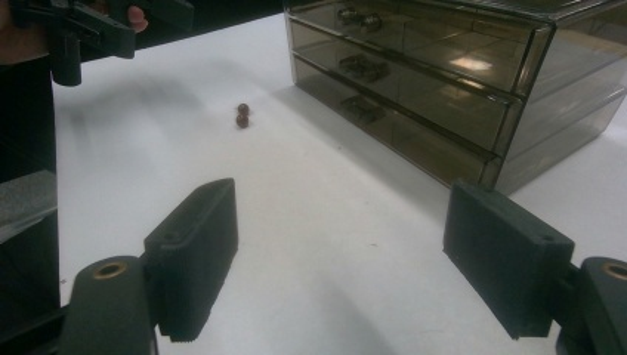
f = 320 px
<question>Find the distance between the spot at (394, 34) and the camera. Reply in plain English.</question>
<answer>The spot at (394, 34) sits 0.195 m from the camera.</answer>
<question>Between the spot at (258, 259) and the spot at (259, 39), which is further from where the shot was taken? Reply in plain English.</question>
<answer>Between the spot at (259, 39) and the spot at (258, 259), the one lying at greater depth is the spot at (259, 39).</answer>
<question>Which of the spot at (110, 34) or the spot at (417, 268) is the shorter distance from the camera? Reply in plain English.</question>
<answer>Of the spot at (110, 34) and the spot at (417, 268), nearest the camera position is the spot at (417, 268).</answer>
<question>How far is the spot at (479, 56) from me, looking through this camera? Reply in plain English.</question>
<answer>The spot at (479, 56) appears at a camera distance of 0.153 m.</answer>
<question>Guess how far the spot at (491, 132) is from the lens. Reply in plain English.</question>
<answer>The range from the camera to the spot at (491, 132) is 0.163 m.</answer>
